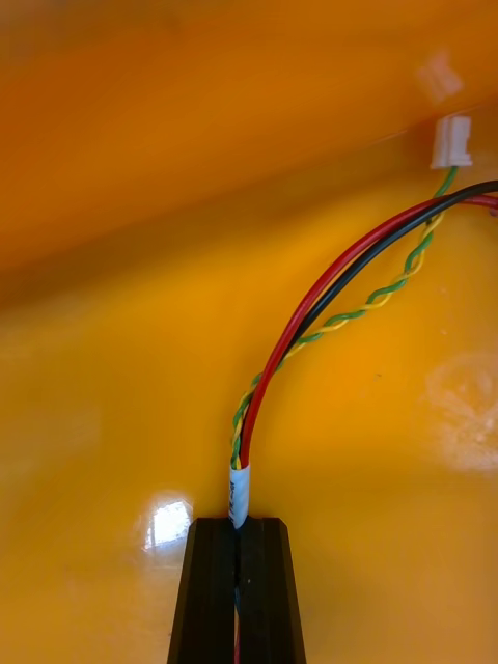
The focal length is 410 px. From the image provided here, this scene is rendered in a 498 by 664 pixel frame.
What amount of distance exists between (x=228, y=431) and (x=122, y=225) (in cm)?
5.0

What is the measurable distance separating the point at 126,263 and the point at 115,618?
3.73 inches

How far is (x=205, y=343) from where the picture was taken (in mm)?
88

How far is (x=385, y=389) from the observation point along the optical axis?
0.090 metres

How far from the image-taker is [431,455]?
3.71 inches

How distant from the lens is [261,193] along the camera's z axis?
0.264 ft

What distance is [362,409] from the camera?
0.091 m

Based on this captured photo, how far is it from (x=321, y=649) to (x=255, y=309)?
96 millimetres

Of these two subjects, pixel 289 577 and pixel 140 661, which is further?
pixel 140 661

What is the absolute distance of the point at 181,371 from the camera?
90 millimetres

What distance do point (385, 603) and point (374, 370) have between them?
0.065 meters

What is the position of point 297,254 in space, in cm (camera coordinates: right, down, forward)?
(1.2, -1.6, 8.3)

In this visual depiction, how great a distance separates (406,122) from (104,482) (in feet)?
0.330

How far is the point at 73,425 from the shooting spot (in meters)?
0.093

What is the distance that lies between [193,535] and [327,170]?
0.278ft

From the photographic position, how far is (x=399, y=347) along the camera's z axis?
0.287 ft

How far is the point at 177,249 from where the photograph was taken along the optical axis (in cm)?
8.3

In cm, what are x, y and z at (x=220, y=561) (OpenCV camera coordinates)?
(-0.4, 5.0, 8.8)

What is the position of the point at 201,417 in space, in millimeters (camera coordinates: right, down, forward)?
(-9, 19, 92)

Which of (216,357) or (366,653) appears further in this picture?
(366,653)
